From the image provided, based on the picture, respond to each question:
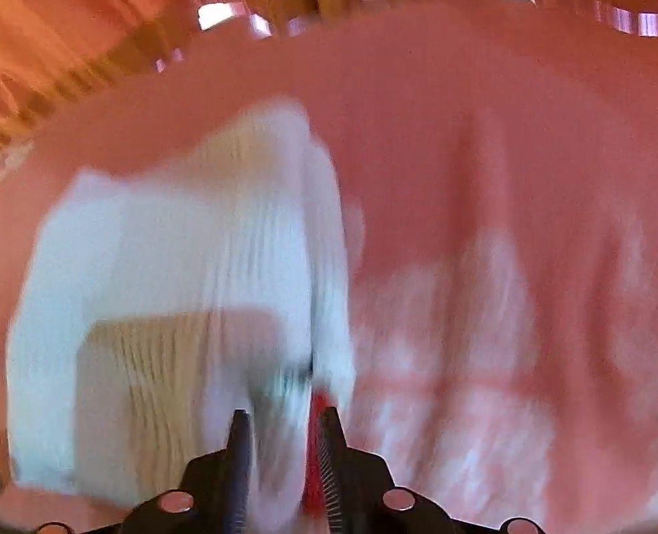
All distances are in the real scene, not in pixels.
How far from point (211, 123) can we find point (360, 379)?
0.862ft

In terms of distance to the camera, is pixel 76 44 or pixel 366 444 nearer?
pixel 366 444

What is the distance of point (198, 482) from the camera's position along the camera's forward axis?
0.256ft

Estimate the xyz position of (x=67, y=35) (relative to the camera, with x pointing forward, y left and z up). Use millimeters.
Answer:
(472, 386, 386)

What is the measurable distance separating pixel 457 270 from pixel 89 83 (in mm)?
653

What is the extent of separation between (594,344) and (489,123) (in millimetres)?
153

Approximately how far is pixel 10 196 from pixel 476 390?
57.3cm

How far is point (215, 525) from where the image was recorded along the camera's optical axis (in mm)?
65

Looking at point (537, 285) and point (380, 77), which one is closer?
point (537, 285)

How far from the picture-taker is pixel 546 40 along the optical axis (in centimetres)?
29.2

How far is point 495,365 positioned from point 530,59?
25.9 cm

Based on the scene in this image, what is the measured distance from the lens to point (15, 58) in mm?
466

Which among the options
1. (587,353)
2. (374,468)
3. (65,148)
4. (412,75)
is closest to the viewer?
(374,468)

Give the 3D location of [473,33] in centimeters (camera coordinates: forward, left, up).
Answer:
(31.7, -13.7, 21.8)

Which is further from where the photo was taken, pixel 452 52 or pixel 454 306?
pixel 452 52

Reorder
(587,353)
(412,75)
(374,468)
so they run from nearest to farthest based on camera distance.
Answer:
(374,468)
(587,353)
(412,75)

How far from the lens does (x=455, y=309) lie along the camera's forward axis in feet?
0.61

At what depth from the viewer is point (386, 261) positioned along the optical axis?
0.682 ft

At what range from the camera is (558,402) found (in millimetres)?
157

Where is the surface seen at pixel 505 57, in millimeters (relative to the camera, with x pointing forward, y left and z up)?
(286, -149, 177)

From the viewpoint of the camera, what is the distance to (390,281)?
0.660 feet

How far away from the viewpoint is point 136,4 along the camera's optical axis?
1.552 feet
